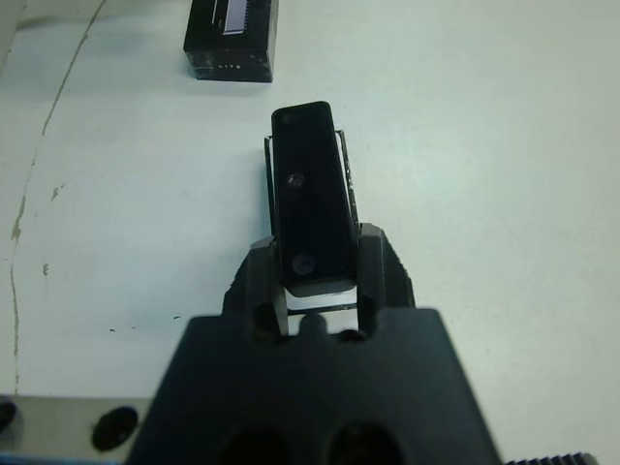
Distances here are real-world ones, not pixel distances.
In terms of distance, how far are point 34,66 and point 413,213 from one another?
0.983ft

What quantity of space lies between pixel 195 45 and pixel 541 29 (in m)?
0.277

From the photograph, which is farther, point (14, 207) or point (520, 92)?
point (520, 92)

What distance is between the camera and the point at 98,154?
0.624 ft

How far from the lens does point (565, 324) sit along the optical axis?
178 millimetres

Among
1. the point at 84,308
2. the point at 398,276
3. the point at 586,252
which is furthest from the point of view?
the point at 586,252

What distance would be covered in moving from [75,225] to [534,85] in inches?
13.46

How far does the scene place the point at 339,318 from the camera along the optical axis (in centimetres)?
16.8

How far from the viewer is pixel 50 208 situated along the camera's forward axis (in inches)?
7.11

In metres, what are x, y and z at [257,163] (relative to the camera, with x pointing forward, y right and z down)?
(0.194, -0.043, -0.058)

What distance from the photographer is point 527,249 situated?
0.189 m

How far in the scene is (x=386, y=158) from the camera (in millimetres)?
200

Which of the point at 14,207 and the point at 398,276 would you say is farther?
the point at 14,207

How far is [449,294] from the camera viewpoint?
18.0cm

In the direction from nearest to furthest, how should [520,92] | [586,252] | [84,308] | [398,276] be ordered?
1. [398,276]
2. [84,308]
3. [586,252]
4. [520,92]

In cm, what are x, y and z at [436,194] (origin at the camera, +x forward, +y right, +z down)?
(19.5, 7.9, -3.7)

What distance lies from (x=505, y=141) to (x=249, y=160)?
7.20 inches

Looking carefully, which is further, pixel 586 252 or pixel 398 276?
pixel 586 252

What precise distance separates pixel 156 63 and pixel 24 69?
0.103 meters

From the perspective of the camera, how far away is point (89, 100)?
7.85 inches

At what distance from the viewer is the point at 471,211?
0.635 ft

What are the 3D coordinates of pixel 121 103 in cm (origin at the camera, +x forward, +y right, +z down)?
(20.0, -13.9, -10.2)

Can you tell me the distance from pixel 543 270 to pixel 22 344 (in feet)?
1.056
